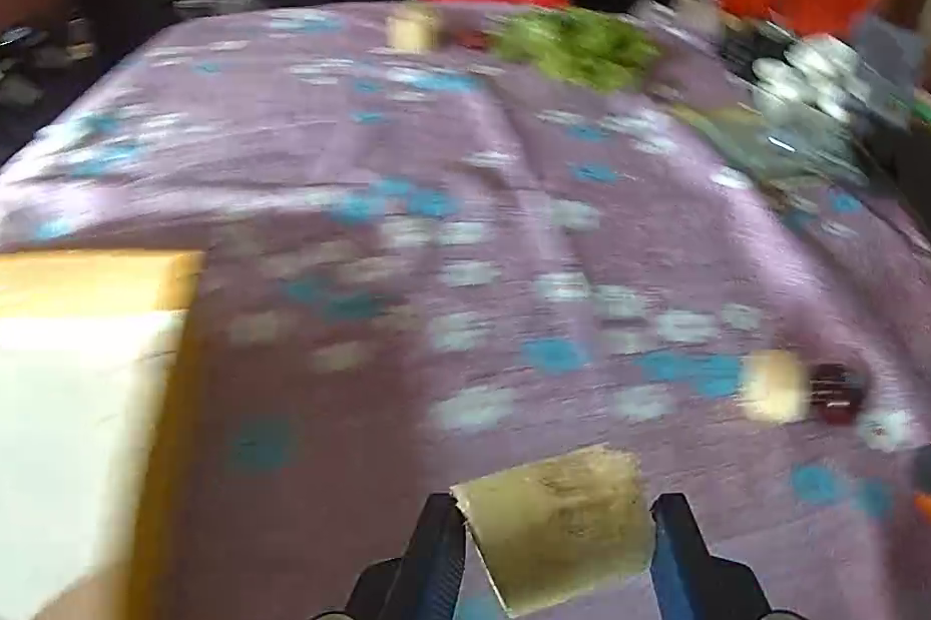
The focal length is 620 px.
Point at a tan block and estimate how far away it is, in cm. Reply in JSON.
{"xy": [558, 539], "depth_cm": 10.8}
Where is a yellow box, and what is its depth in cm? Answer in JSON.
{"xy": [29, 288], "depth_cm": 20.4}
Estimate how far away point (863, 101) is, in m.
0.39
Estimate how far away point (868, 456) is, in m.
0.25
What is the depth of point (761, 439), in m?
0.25
